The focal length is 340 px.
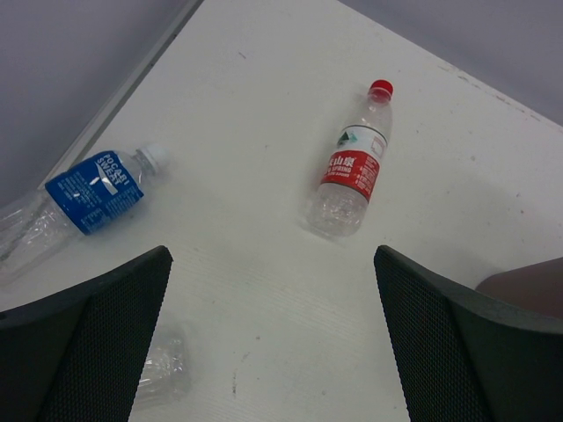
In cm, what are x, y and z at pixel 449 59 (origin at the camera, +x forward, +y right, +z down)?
(59.0, 28.3, -26.9)

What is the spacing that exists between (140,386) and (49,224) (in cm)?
18.9

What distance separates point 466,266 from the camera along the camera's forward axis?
1.517ft

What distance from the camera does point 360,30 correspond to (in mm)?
553

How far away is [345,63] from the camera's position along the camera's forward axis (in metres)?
0.523

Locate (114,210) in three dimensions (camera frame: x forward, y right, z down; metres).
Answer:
(0.339, -0.172, -0.003)

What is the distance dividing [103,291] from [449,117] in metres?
0.569

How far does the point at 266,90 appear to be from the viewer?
0.475 m

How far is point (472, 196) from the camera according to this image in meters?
0.502

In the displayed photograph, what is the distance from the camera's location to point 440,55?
0.589 metres

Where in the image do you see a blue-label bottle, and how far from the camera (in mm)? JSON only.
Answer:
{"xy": [90, 189], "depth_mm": 320}

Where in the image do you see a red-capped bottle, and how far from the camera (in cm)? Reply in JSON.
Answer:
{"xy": [349, 167], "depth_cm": 39.8}

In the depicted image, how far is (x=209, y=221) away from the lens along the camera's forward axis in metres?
0.400

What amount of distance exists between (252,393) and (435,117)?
0.467 m

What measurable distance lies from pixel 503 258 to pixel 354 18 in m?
0.440

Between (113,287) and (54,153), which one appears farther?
(54,153)

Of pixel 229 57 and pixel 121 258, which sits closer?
pixel 121 258

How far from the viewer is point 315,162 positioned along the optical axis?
457mm

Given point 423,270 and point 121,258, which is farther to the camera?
point 121,258
